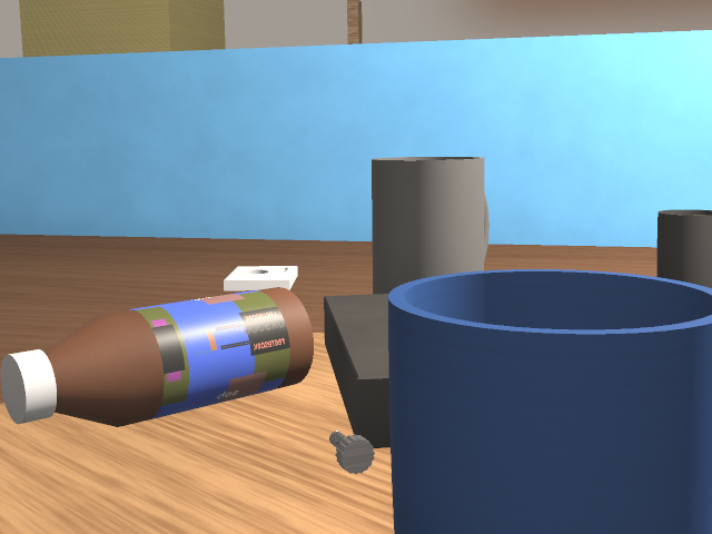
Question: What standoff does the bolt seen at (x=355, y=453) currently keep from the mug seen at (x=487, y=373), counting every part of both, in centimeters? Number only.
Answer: 2.3

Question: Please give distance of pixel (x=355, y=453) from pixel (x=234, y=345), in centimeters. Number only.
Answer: 9.9

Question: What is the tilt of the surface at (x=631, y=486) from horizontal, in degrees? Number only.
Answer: 89

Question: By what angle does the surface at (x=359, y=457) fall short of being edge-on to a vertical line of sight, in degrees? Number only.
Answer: 0

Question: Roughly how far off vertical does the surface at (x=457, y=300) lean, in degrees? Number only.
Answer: 0

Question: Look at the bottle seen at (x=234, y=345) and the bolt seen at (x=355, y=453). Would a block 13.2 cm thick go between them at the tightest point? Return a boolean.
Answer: False

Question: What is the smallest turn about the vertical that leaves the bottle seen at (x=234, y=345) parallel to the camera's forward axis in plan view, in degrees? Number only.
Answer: 50

